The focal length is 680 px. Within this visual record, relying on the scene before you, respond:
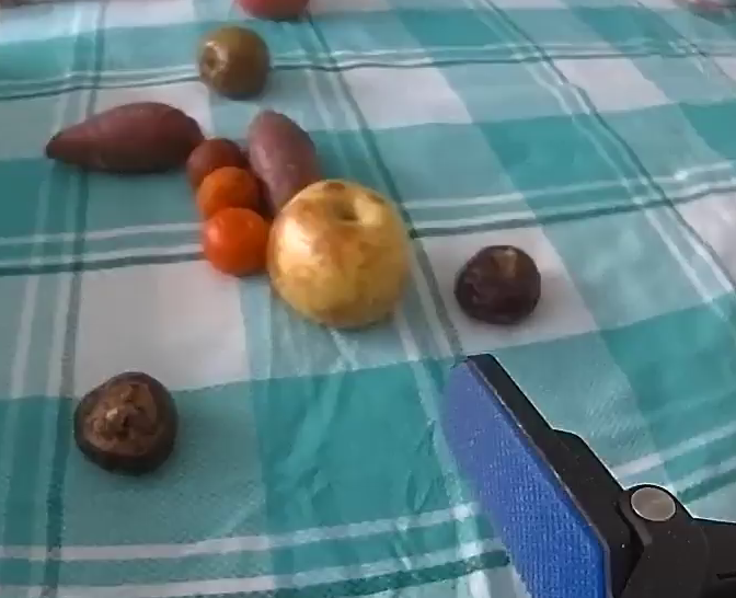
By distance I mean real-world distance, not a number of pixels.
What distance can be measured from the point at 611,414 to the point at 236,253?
18.5 cm

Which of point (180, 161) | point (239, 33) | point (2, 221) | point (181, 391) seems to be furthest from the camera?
point (239, 33)

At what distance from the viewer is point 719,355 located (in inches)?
12.08

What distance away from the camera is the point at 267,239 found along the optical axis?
31.2 centimetres

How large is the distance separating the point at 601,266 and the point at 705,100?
0.233 m

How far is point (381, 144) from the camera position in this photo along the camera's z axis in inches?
15.57

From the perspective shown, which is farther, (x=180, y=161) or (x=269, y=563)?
(x=180, y=161)

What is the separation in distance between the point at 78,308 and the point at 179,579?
13.9 centimetres

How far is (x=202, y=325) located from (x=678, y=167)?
318 millimetres

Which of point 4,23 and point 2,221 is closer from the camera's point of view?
point 2,221

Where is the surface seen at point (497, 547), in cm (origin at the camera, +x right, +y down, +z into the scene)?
(5.3, 9.2, 23.8)

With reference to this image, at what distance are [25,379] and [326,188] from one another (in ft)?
0.502

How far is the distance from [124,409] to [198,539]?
55 millimetres

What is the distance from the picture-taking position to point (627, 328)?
0.316 metres

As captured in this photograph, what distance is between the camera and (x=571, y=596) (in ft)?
0.265

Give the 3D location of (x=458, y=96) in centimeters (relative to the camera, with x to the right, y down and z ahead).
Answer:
(6.5, -13.1, 44.1)

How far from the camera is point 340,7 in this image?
1.727 feet

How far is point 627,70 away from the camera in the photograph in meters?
0.491

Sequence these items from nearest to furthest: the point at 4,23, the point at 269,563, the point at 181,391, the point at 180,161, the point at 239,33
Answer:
the point at 269,563
the point at 181,391
the point at 180,161
the point at 239,33
the point at 4,23

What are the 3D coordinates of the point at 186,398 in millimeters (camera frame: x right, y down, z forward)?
(-71, 41, 266)

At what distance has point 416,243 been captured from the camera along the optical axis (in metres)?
0.342

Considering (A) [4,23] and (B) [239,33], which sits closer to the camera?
(B) [239,33]

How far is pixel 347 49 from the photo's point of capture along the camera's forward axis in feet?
1.553
